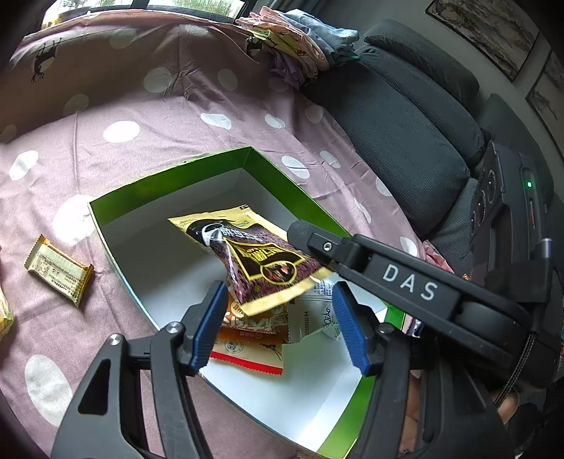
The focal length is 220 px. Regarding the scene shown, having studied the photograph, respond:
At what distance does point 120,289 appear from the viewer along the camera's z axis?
0.504ft

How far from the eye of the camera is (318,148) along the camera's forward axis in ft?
1.900

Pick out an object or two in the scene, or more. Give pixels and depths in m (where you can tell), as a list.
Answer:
- orange packet [254,328]: 0.159 m
- pink spotted bedsheet [148,117]: 0.303 m
- green box [282,184]: 0.253 m
- gold wrapped bar [60,274]
- white packet [314,311]: 0.186 m

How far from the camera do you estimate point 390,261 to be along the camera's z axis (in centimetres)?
6.5

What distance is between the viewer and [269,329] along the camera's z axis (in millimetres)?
165

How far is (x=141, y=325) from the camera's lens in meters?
0.146

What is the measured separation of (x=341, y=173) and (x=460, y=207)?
1.513 feet

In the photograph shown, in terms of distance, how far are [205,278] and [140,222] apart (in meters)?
0.089

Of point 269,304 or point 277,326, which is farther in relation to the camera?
point 277,326

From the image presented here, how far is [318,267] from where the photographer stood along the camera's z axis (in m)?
0.157

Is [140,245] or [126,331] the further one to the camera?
[140,245]

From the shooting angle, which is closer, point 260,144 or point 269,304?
point 269,304

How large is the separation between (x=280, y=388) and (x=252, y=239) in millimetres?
142

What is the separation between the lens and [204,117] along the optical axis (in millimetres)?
377

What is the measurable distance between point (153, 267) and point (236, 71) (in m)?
0.551

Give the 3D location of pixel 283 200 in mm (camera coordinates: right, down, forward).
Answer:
(1, -37, 263)

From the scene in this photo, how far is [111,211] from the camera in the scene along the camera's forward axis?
0.141m

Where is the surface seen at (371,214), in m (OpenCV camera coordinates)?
(0.212, -0.040, 0.491)
